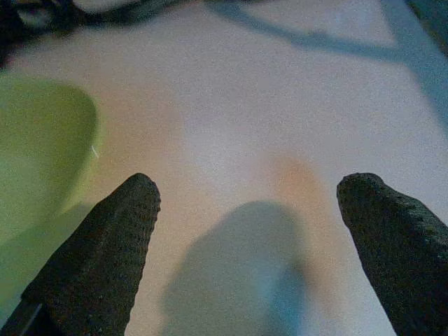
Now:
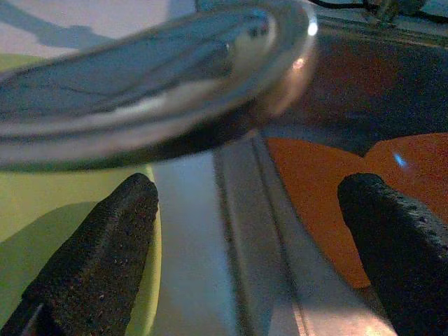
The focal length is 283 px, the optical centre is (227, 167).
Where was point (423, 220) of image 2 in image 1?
on the gripper
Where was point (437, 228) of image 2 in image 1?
on the gripper
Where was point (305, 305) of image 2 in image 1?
out of view
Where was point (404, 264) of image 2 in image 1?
on the gripper
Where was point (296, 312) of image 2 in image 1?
out of view
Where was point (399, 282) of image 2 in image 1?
on the gripper
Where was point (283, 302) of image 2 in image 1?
out of view
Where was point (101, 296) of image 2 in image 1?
on the gripper
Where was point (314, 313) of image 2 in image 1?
out of view
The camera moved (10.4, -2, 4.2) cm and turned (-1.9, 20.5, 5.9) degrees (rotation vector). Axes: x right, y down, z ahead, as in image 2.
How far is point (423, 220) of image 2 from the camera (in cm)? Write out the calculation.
Match in image 1: it moves with the camera, so can't triangulate
Estimated depth: about 6.7 cm
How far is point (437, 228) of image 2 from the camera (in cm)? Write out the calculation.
Match in image 1: it moves with the camera, so can't triangulate
Estimated depth: about 6.4 cm
